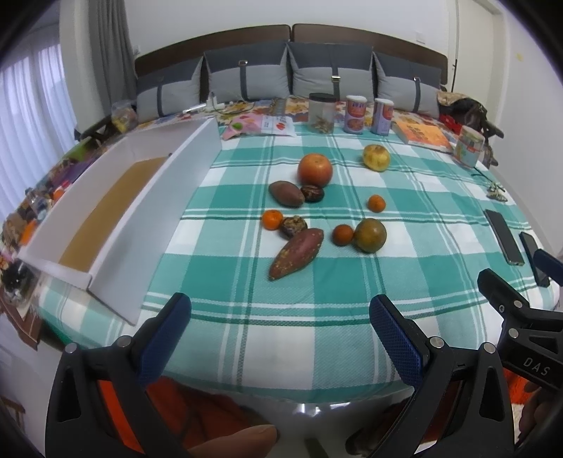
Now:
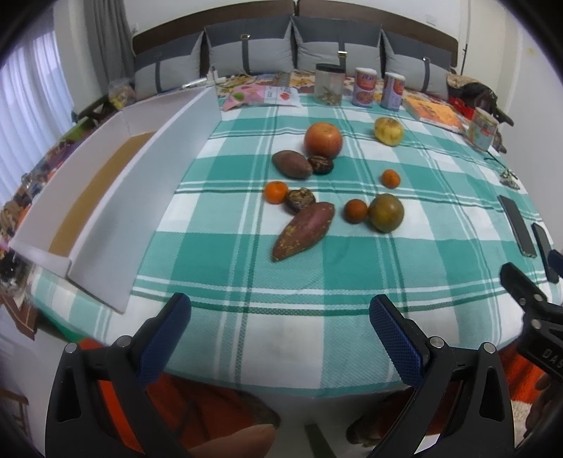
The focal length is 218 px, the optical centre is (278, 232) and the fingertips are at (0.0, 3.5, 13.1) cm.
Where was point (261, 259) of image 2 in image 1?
[259, 278]
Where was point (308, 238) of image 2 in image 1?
[300, 260]
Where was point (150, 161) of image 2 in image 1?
[159, 190]
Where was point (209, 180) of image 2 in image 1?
[212, 208]
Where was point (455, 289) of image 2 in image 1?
[437, 300]
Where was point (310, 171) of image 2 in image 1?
[302, 199]
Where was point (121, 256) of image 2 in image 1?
[134, 274]
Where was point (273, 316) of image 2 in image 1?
[270, 327]
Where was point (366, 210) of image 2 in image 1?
[352, 234]
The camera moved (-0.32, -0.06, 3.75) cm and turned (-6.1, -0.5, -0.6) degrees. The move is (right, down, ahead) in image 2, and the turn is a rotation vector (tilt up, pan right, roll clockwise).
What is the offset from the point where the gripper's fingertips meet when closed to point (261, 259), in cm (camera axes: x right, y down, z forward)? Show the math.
Match in image 1: (259, 278)
Lens distortion: small
Corrected for the turn = (259, 278) rotated by (6.1, 0.5, 0.6) degrees = (261, 254)
Disparity in y = 254 - 259 = -5 px, too small to triangulate
Depth: about 24.8 cm
Right of the camera = (x - centre x) * depth / focal length = (261 - 278) * 24.8 / 218 = -1.9 cm
Down from the camera = (y - centre y) * depth / focal length = (259 - 232) * 24.8 / 218 = 3.1 cm
From the fingertips = (right, down, depth) - fingertips = (-1.9, 3.1, 24.8) - (0.0, 3.5, 13.1) = (-1.9, -0.4, 11.7) cm
Would the fingertips close on that exact spot? no
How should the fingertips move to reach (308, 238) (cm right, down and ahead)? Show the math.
Match in image 1: (300, 260)
Lens distortion: small
Corrected for the turn = (300, 260) rotated by (6.1, 0.5, 0.6) degrees = (302, 237)
Disparity in x = 302 - 308 = -6 px, too small to triangulate
Depth: about 23.4 cm
Right of the camera = (x - centre x) * depth / focal length = (308 - 278) * 23.4 / 218 = 3.2 cm
Down from the camera = (y - centre y) * depth / focal length = (238 - 232) * 23.4 / 218 = 0.6 cm
From the fingertips = (right, down, depth) - fingertips = (3.2, 0.6, 23.4) - (0.0, 3.5, 13.1) = (3.2, -2.9, 10.3) cm
Would the fingertips close on that exact spot? no
